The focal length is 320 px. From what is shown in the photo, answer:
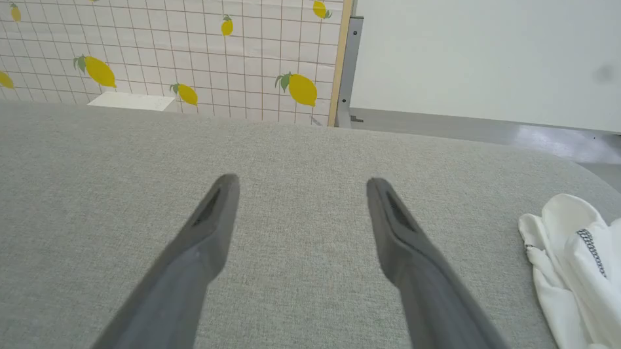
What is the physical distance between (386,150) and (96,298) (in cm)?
30.0

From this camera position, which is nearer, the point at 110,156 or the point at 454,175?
the point at 110,156

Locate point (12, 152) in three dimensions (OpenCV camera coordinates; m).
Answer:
(-0.295, -0.021, 0.293)

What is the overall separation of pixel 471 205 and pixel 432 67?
2.647ft

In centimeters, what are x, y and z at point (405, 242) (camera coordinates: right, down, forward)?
(2.3, 1.7, 8.1)

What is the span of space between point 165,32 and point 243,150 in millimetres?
664

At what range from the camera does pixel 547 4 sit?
0.870 metres

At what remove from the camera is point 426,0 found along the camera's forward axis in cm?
87.3

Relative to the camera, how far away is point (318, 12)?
76.4cm

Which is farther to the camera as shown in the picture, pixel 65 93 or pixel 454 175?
pixel 65 93

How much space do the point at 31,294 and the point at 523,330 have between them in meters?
0.304

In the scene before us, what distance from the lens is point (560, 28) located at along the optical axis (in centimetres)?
90.7

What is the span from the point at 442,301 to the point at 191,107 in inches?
38.05

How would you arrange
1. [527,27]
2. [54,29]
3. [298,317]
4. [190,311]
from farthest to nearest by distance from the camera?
1. [527,27]
2. [54,29]
3. [298,317]
4. [190,311]

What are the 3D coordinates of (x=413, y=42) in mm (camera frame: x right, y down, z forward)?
(301, -389, 945)

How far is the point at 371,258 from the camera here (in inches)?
9.31

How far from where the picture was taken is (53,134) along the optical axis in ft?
1.071

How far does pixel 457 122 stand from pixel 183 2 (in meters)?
0.919

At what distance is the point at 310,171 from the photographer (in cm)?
31.3

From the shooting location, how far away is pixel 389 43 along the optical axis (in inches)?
37.46

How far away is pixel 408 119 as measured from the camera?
1.107 m

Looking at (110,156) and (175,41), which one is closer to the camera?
(110,156)

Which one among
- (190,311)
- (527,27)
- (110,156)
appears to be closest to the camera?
(190,311)
